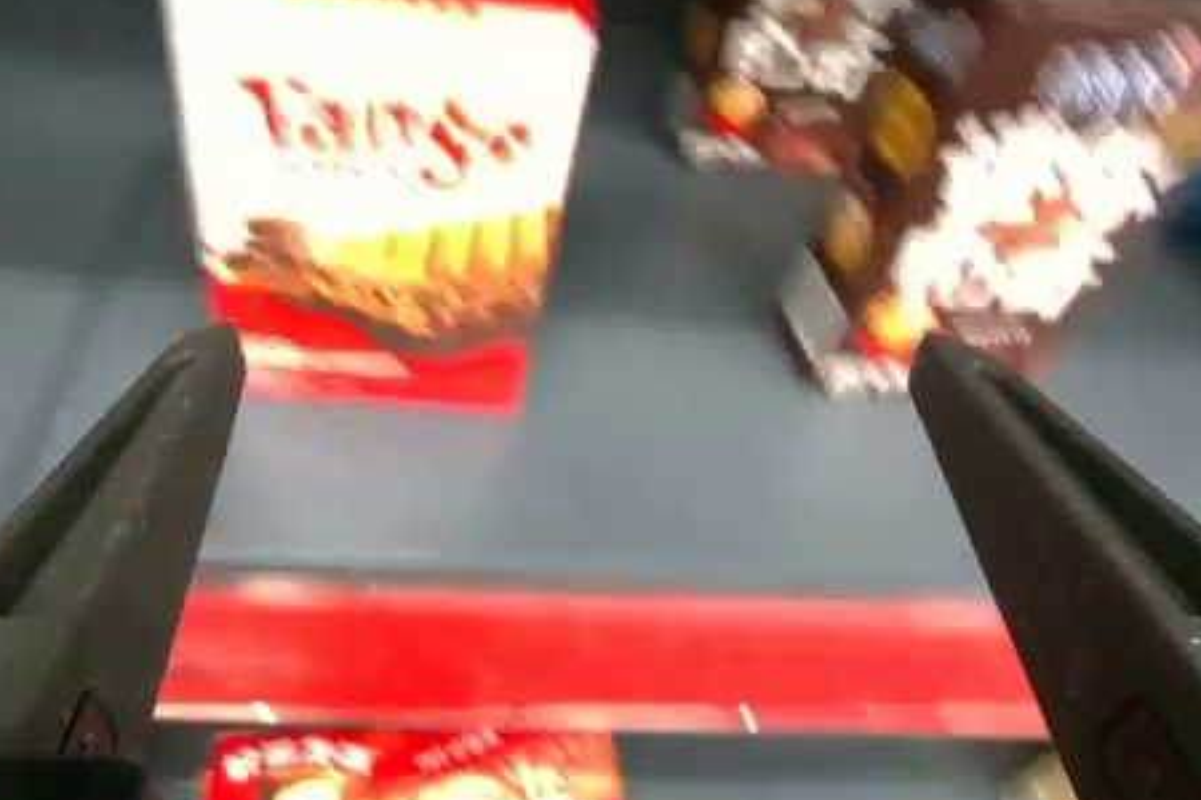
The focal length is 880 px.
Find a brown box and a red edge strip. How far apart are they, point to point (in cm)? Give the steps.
Brown box: pixel (1074, 78), depth ≈ 25.1 cm
Red edge strip: pixel (302, 649), depth ≈ 25.4 cm
Gap in the image plane ≈ 27.9 cm
Depth gap = 25.4 - 25.1 = 0.3 cm
Straight-line distance = √(gap in the image plane² + depth gap²) = √(27.9² + 0.3²) = 27.9 cm
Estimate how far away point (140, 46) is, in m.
0.426
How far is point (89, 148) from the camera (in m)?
0.385
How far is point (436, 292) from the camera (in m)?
0.277
